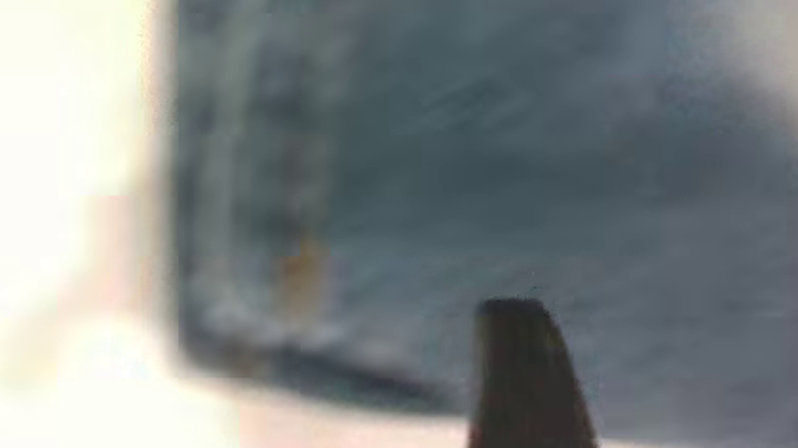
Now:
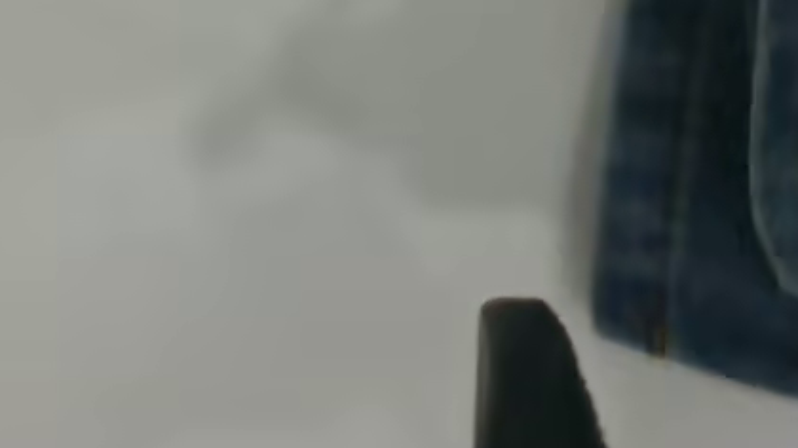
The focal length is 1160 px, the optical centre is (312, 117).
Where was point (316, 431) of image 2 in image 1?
out of view
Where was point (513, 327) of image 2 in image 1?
on the gripper
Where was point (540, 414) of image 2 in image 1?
on the gripper
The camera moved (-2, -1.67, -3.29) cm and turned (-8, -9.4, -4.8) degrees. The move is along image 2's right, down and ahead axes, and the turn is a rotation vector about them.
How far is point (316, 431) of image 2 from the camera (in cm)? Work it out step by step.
Match in image 1: out of view, so can't triangulate
Depth by eye ≈ 28.0 cm
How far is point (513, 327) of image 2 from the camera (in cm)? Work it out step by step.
Match in image 1: it moves with the camera, so can't triangulate
Depth by eye ≈ 11.7 cm
